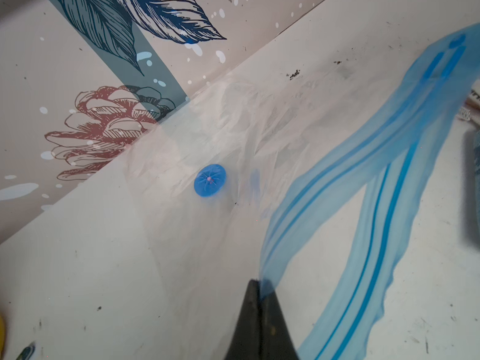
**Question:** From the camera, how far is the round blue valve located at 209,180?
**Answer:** 32.5 centimetres

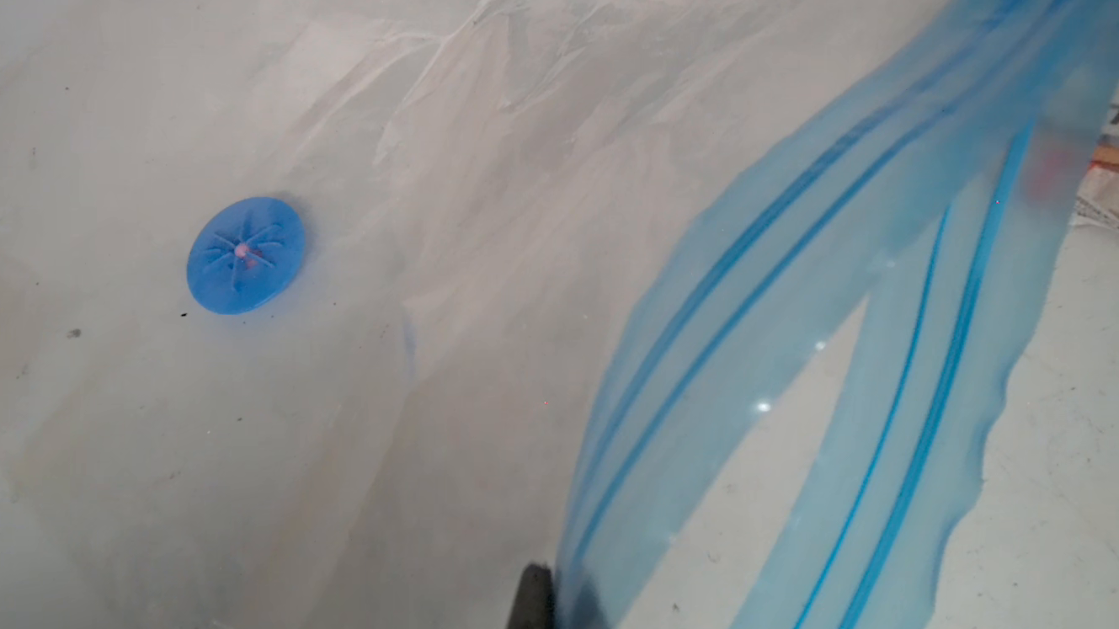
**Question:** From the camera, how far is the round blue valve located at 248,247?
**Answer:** 26.2 centimetres

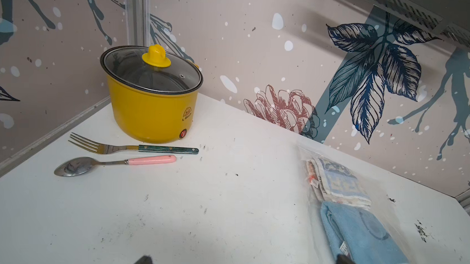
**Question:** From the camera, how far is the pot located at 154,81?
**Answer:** 31.6 centimetres

